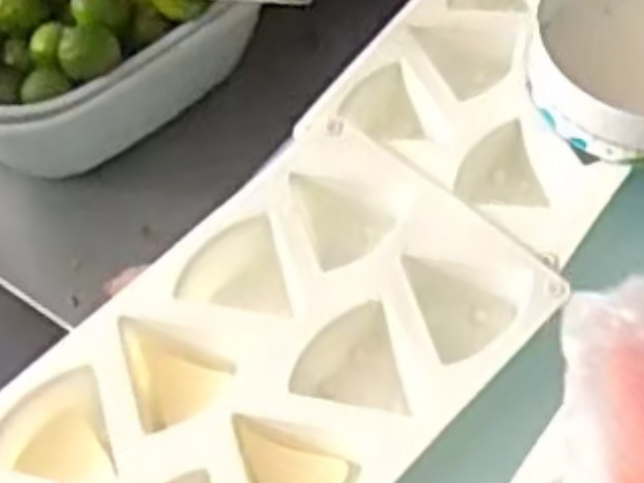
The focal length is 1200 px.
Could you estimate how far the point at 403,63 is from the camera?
585mm

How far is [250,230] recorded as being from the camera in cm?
53.7

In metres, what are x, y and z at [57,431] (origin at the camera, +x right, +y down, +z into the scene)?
(-0.107, 0.078, 0.505)

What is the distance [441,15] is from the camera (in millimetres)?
603

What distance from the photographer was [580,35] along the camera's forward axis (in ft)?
1.924

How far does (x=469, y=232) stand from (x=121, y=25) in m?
0.206

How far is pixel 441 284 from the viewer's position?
0.526 m

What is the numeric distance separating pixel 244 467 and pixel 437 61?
0.776 ft

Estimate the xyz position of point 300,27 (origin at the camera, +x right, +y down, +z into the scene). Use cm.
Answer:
(-1.2, -12.4, 69.7)

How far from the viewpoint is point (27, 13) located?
620mm

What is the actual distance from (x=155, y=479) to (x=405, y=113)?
23.5cm

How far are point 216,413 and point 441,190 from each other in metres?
0.141

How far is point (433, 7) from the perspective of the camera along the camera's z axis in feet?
1.980

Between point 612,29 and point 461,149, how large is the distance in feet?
0.354

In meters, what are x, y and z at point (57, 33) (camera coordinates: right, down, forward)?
(-0.128, -0.102, 0.601)

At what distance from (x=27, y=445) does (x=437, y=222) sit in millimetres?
195

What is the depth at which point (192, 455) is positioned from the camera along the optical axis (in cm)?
47.4

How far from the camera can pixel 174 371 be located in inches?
20.50
